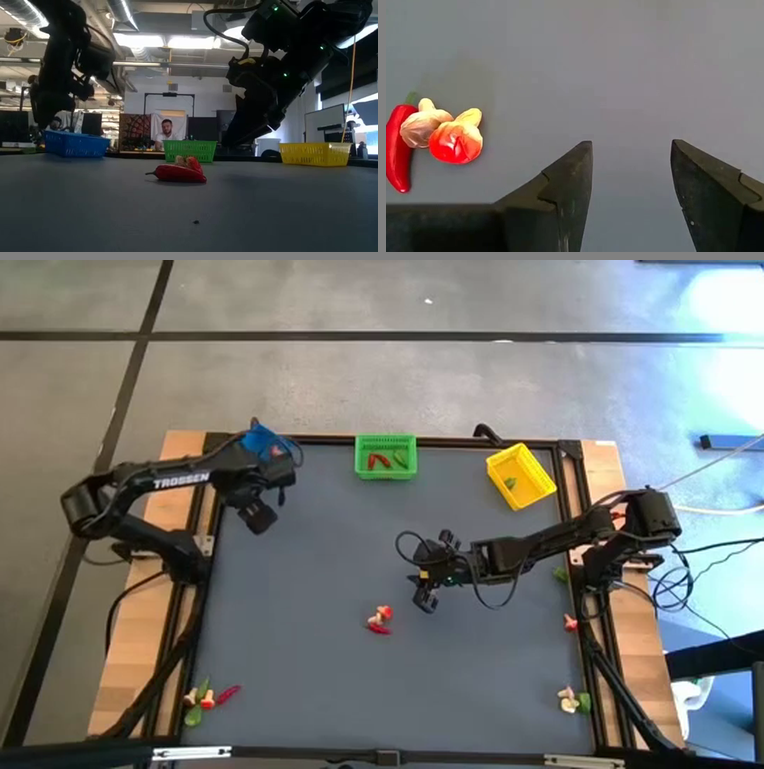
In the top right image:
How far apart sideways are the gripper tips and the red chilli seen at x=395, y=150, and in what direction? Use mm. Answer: left 137
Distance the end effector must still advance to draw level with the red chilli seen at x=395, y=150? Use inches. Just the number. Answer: 1.4
